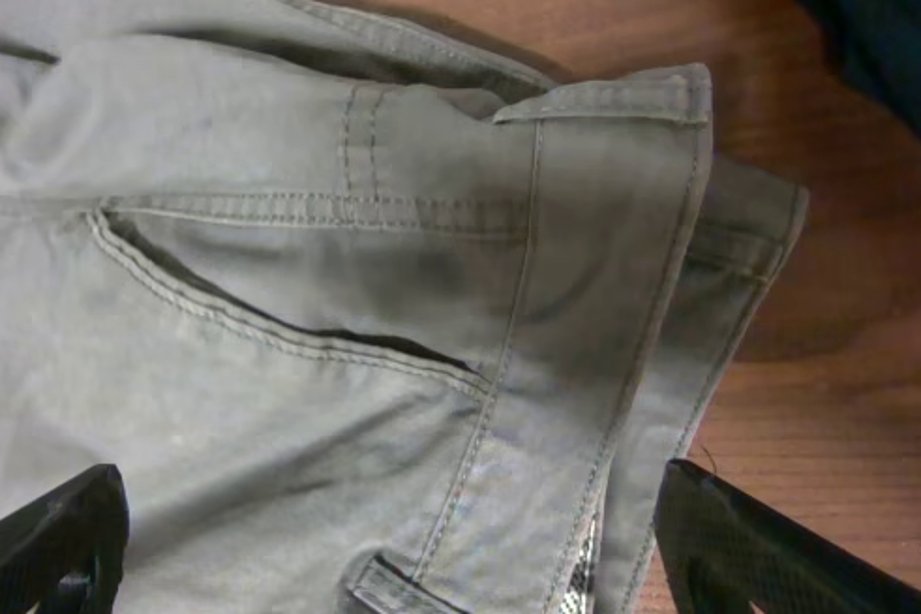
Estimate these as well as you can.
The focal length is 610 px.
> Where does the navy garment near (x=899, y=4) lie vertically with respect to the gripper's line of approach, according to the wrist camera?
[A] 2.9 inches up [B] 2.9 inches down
[A] 2.9 inches up
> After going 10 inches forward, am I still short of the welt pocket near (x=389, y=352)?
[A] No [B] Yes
[A] No
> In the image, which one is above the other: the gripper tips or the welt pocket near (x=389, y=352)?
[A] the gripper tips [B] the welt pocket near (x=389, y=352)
[B] the welt pocket near (x=389, y=352)
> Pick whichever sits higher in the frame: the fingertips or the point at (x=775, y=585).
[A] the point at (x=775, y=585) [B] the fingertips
[B] the fingertips
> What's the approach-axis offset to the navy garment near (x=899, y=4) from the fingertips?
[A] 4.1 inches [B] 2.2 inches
[A] 4.1 inches
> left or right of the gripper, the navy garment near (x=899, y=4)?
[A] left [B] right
[B] right
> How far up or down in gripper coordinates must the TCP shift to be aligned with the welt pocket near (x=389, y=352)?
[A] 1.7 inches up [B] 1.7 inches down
[B] 1.7 inches down
